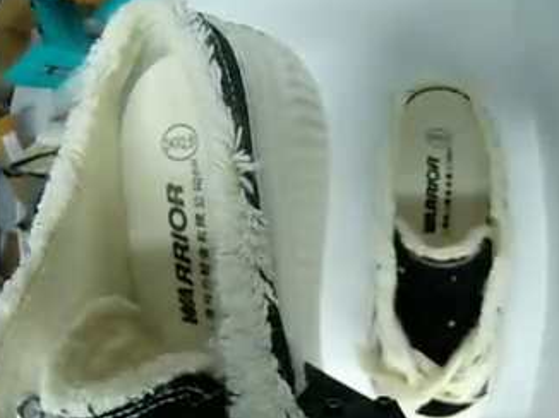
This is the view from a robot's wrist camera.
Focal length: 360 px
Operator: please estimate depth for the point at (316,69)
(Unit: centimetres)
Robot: It's about 29.4 centimetres away.
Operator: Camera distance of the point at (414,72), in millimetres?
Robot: Estimated at 254 millimetres.
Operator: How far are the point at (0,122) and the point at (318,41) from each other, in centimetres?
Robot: Just about 172.6 centimetres.
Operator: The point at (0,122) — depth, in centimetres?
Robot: Close to 131.3 centimetres.
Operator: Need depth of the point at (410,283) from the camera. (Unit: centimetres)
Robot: Roughly 19.2 centimetres.
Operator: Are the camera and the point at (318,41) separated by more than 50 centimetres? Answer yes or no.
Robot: no
